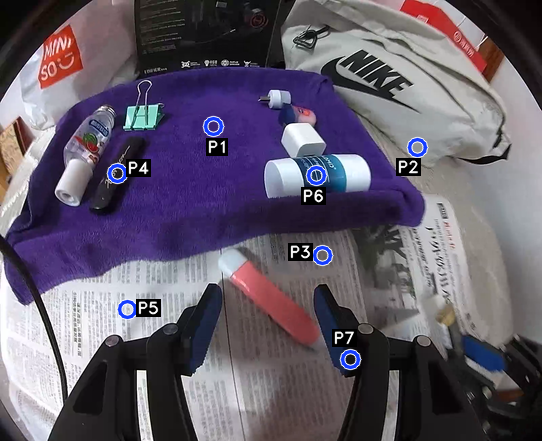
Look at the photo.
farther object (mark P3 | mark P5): mark P3
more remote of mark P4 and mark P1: mark P1
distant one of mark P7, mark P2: mark P2
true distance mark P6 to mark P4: 15.3 cm
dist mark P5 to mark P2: 36.1 cm
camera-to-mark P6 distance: 12.6 cm
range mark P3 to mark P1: 15.5 cm
